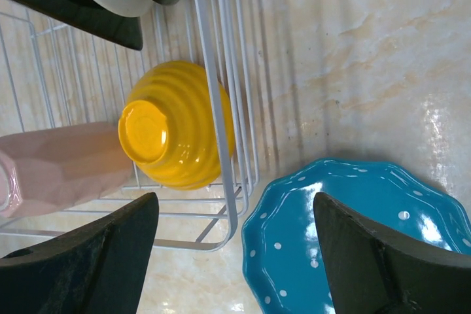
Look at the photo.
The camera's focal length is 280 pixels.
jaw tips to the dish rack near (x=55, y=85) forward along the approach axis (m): 0.237
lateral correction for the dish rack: left
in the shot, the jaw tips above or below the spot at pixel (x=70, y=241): above
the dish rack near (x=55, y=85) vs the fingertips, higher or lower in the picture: higher
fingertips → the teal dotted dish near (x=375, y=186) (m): 0.140
